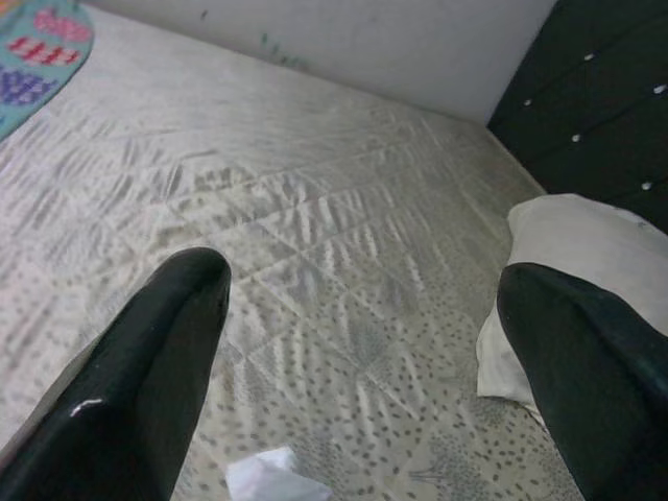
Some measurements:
Operator: i need the depth for the spot at pixel (157, 89)
Robot: 91.6 cm.
Operator: Find the depth of the spot at pixel (476, 304).
Robot: 70.6 cm.
Operator: Let me know the depth of the spot at pixel (464, 311).
Robot: 67.9 cm.
Operator: Using depth, how far is the spot at pixel (76, 338) from the spot at pixel (33, 325)?
Robot: 4.4 cm.
Operator: If I'm looking through this camera, how far away is the spot at pixel (76, 338)?
Robot: 43.2 cm.
Operator: In terms of depth, which comes first from the camera: the spot at pixel (622, 318) or the spot at pixel (192, 197)?
Robot: The spot at pixel (622, 318).
